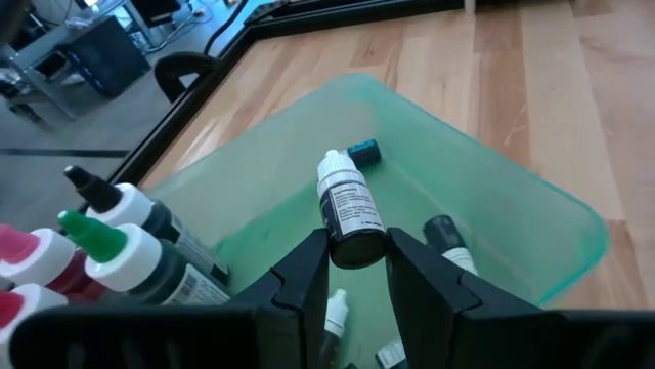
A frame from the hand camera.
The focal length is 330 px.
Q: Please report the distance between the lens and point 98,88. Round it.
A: 2.72 metres
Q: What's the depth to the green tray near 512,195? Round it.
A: 0.16 metres
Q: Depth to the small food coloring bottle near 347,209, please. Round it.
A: 0.10 metres
